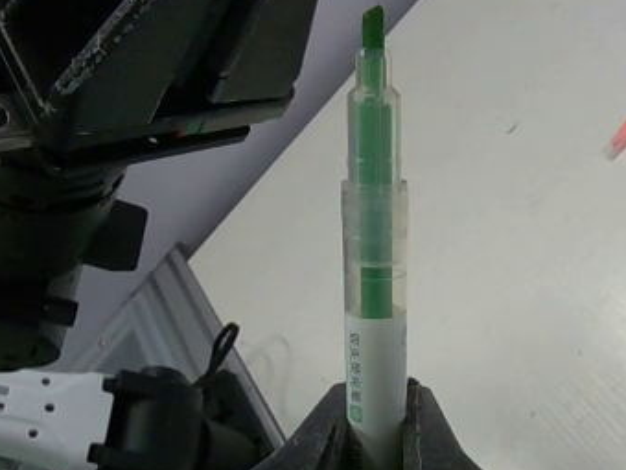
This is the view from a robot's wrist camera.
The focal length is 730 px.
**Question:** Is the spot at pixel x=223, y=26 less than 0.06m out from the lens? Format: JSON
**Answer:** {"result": false}

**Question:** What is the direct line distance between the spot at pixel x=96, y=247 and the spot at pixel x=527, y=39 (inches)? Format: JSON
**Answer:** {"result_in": 18.3}

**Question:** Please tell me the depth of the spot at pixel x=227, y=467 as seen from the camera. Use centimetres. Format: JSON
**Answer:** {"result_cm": 54.7}

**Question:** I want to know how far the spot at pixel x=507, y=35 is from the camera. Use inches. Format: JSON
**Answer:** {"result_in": 25.1}

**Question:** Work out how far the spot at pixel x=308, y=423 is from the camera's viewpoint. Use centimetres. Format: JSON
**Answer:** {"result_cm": 11.3}

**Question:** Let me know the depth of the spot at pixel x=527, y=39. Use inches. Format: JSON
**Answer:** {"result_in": 24.4}

